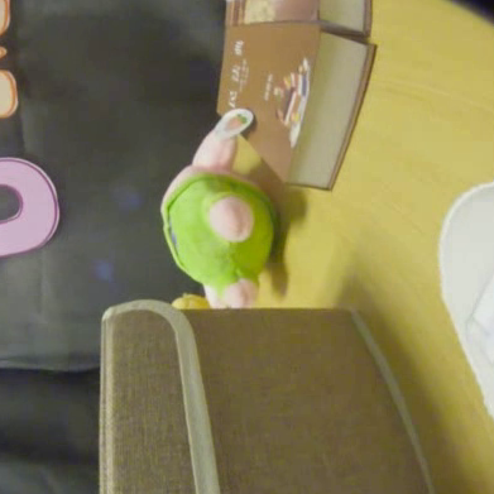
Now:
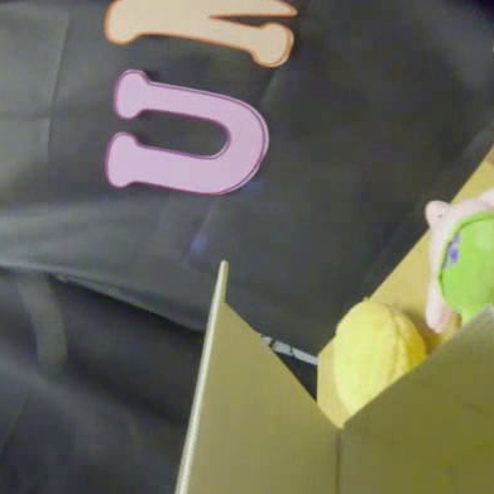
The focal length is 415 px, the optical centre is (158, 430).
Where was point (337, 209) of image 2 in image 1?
[138, 222]
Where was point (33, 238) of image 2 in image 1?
out of view
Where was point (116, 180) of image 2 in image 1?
out of view
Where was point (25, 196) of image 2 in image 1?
out of view
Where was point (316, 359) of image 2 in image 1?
hidden
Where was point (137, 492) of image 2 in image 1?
out of view
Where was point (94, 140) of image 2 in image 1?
out of view
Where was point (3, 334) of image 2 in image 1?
out of view
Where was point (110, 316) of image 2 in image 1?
[4, 386]
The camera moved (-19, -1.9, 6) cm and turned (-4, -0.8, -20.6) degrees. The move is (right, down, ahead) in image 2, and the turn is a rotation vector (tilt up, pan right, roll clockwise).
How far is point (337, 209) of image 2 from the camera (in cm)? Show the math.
In image 1: (138, 222)
Lens distortion: too large to triangulate
Depth by eye ~ 61.6 cm
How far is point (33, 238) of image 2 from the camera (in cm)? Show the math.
In image 1: out of view, so can't triangulate
Depth by eye ~ 93.0 cm
